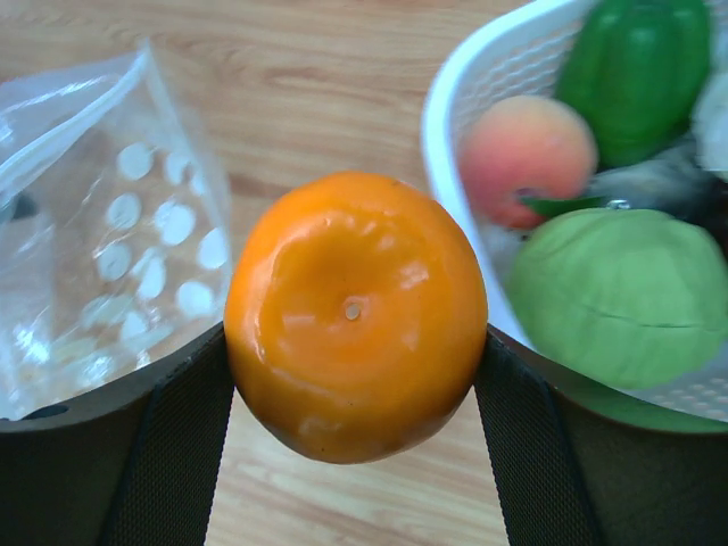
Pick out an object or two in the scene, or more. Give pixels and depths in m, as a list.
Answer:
- white basket (478,92): 0.249 m
- bag (104,251): 0.344 m
- pale green fruit (620,296): 0.188 m
- green pepper (637,63): 0.212 m

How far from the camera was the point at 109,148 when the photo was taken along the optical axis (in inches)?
14.23

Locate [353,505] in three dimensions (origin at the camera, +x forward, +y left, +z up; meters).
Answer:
(0.281, 0.004, -0.150)

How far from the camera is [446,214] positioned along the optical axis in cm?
12.8

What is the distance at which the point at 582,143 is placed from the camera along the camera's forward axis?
23.0 centimetres

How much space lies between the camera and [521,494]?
0.342ft

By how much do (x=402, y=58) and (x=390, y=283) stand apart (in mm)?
275

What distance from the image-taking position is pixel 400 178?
318 mm

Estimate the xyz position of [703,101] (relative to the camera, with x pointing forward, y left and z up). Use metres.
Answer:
(0.218, -0.173, 0.085)

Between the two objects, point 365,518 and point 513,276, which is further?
point 365,518

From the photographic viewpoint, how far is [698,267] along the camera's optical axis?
0.620 ft

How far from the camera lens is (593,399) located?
81 millimetres

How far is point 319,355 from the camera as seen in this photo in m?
0.114

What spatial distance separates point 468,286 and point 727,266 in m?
0.169

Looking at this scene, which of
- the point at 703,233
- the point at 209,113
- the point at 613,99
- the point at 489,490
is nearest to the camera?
the point at 703,233

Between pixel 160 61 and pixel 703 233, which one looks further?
pixel 160 61

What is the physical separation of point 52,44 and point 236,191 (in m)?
0.239

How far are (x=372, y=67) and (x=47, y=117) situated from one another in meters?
0.285
